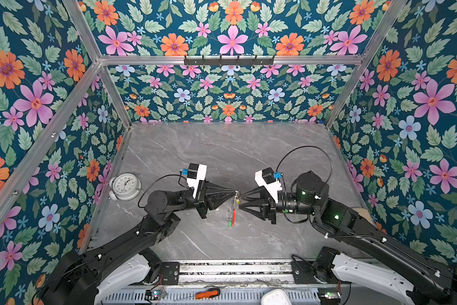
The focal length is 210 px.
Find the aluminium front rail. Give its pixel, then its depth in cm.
(263, 273), 76.3 cm
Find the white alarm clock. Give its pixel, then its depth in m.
(123, 186), 0.927 m
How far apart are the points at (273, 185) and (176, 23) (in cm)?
72.0
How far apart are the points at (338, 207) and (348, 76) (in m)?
0.78
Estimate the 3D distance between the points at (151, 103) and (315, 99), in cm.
89.8
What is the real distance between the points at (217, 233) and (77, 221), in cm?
56.9
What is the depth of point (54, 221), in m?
0.74
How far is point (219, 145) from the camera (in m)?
1.13
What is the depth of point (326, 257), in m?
0.67
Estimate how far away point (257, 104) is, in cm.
117.3
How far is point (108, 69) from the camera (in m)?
1.00
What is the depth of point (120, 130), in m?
1.22
